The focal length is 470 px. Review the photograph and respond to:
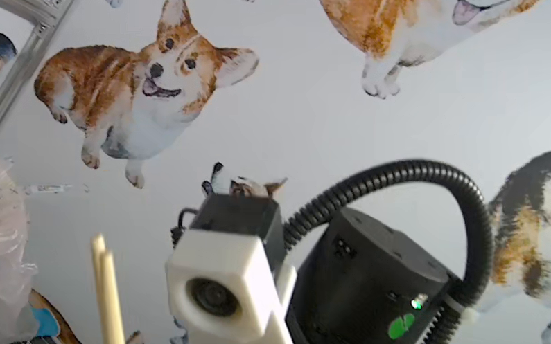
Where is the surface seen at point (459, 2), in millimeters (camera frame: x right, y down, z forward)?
(236, -222, 765)

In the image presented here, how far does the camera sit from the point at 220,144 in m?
0.799

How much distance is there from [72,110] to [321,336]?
28.89 inches

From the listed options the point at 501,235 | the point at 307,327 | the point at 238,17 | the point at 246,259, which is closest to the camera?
the point at 246,259

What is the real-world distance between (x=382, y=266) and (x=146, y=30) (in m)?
0.698

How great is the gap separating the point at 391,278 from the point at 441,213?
537 mm

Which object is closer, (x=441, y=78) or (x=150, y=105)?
(x=441, y=78)

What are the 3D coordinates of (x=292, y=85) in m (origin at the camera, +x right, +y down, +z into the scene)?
(0.019, -0.130, 0.788)

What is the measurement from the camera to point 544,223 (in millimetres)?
742

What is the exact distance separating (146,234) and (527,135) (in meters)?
0.556

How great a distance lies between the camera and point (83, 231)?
2.702ft

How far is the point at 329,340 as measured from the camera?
0.817ft

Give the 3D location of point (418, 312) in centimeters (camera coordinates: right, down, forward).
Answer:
(6.1, 6.1, 25.3)

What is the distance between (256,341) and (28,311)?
0.682 meters

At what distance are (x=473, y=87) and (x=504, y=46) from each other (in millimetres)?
60

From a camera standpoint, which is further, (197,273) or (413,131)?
(413,131)

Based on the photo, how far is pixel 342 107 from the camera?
0.778 m

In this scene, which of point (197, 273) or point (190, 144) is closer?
point (197, 273)

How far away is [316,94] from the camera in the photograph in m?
0.784

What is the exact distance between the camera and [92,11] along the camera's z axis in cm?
83.0

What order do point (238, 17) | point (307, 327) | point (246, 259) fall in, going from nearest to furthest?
1. point (246, 259)
2. point (307, 327)
3. point (238, 17)

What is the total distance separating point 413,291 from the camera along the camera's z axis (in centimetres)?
24.4

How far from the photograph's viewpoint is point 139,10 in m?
0.821
